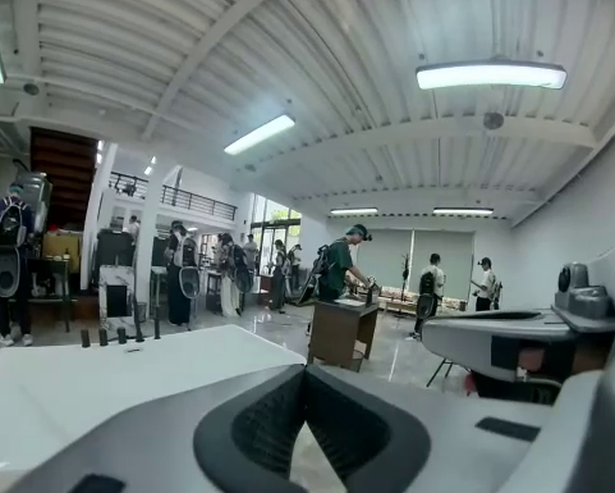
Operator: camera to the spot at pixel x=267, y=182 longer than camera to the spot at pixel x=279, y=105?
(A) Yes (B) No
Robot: (A) Yes
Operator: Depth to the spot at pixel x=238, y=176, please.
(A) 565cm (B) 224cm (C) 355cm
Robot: (C) 355cm
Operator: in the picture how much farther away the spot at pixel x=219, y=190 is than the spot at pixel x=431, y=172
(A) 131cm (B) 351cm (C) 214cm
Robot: (A) 131cm
